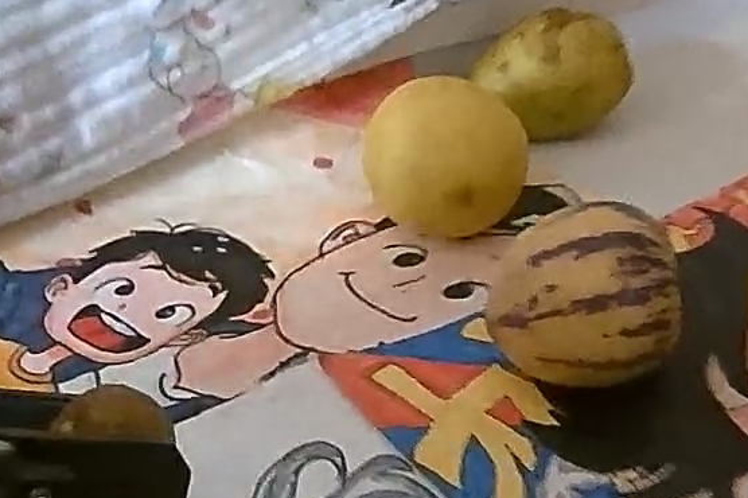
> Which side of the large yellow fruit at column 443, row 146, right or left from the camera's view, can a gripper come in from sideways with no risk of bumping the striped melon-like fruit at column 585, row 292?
Left.
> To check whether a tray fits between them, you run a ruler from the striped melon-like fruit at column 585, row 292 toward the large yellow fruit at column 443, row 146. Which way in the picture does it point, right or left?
Left.
